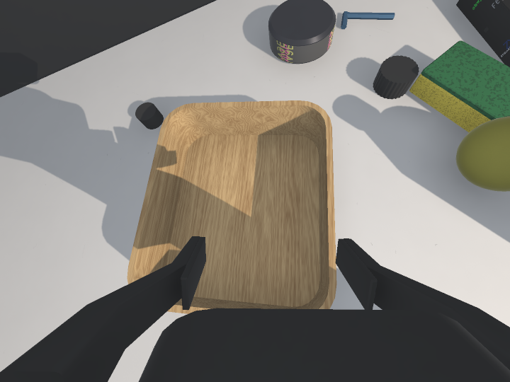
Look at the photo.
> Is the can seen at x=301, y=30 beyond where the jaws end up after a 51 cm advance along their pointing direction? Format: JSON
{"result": false}
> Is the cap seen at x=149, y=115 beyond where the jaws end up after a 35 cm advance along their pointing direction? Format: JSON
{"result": false}
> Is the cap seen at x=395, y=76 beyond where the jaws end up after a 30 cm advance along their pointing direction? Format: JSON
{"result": false}
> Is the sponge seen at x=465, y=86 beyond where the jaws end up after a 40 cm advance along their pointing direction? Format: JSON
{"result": false}
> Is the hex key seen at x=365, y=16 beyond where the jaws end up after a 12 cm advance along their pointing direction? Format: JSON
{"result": true}
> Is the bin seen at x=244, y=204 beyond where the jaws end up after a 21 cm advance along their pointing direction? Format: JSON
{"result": false}
